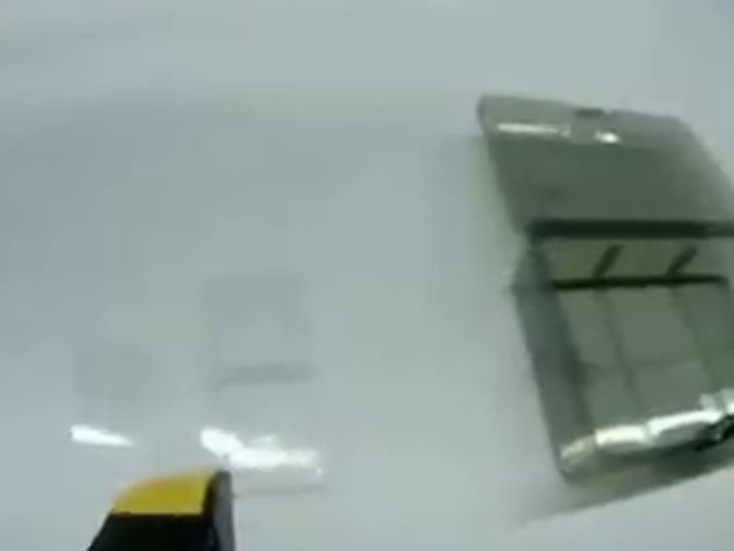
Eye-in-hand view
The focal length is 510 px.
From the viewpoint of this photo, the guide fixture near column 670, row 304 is 10.0 in away.
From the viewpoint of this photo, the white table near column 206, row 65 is 14.7 in away.
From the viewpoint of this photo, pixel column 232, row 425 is 8.5 in away.
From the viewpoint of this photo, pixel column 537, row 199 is 10.2 in away.
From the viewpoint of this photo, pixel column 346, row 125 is 13.1 in away.
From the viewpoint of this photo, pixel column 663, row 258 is 9.9 in away.
